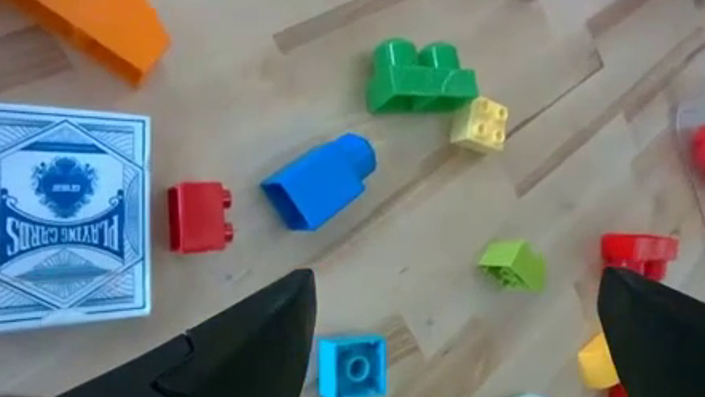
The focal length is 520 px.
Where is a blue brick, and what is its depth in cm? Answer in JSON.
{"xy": [353, 354], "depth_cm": 28.3}
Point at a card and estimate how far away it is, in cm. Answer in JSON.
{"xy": [55, 209], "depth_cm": 21.3}
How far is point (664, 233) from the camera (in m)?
0.49
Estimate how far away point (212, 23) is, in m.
0.27
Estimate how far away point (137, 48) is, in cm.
22.4
